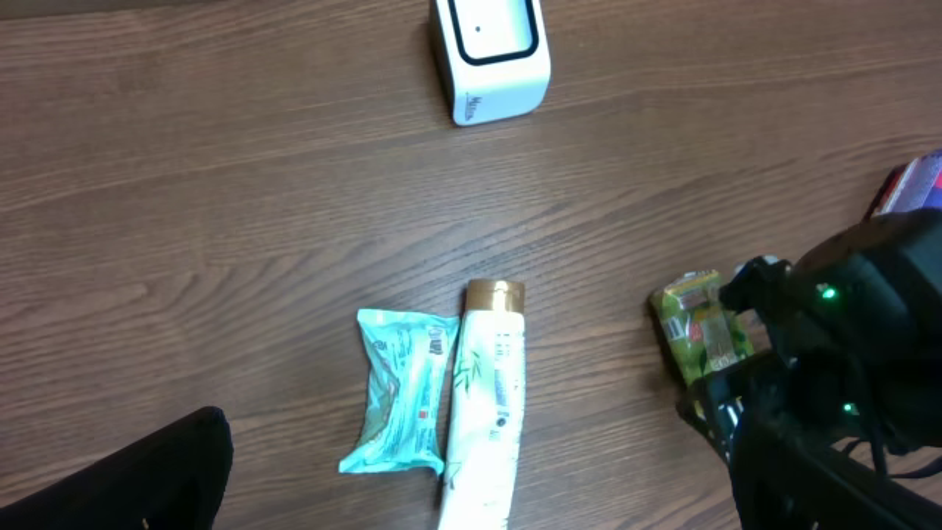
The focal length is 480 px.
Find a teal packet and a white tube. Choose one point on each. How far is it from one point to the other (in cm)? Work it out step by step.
Teal packet: at (406, 337), depth ~ 38.1 cm
White tube: at (489, 362), depth ~ 36.9 cm
Gap in the image plane ~ 6.7 cm
Depth gap = 38.1 - 36.9 = 1.2 cm
Total distance = sqrt(gap in the image plane**2 + depth gap**2) = sqrt(6.7**2 + 1.2**2) = 6.8 cm
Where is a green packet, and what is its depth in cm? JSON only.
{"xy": [704, 331], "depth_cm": 40.9}
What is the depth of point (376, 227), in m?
0.425
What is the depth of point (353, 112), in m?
0.443
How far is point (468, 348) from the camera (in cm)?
37.6
